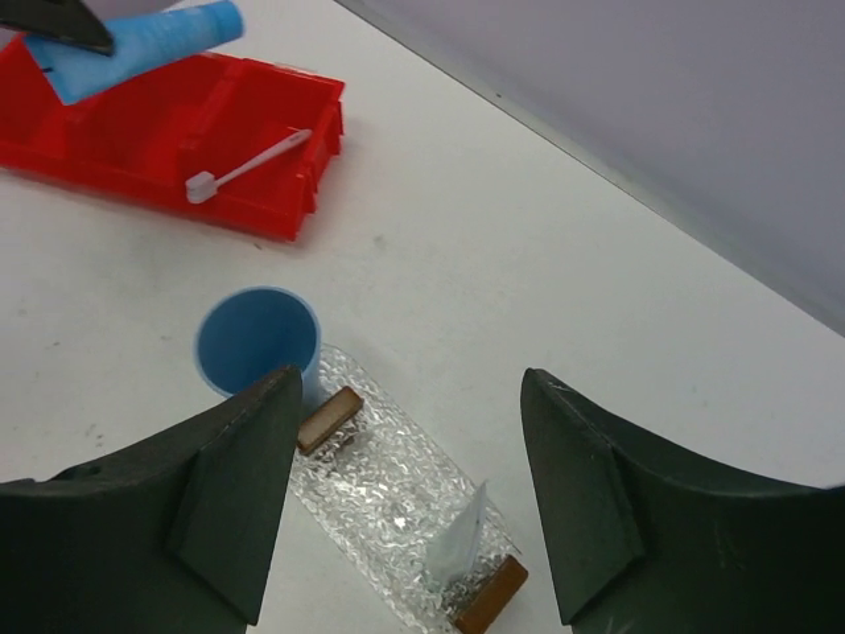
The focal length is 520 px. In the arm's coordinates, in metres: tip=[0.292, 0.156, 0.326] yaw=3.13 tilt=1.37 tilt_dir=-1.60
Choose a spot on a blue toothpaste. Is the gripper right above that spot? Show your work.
Blue toothpaste: at (153, 40)
Where the gripper would land: (387, 522)
Offset right in the picture ~ -0.181 m
Offset up in the picture ~ 0.297 m
Picture right, in the arm's axes = (cos(yaw), sin(yaw)) = (cos(3.13), sin(3.13)) = (-1.000, 0.012)
Picture up, in the arm's axes = (-sin(yaw), cos(yaw)) = (-0.012, -1.000)
Move = offset right * picture right + offset up * picture up = -0.181 * (-1.000, 0.012) + 0.297 * (-0.012, -1.000) = (0.177, -0.299) m
Target = tip + move = (0.292, 0.156) + (0.177, -0.299) = (0.469, -0.143) m
Distance to move = sqrt(0.177**2 + (-0.299)**2) = 0.347 m
Lined up (within 0.02 m)? 0.347 >= 0.02, so no
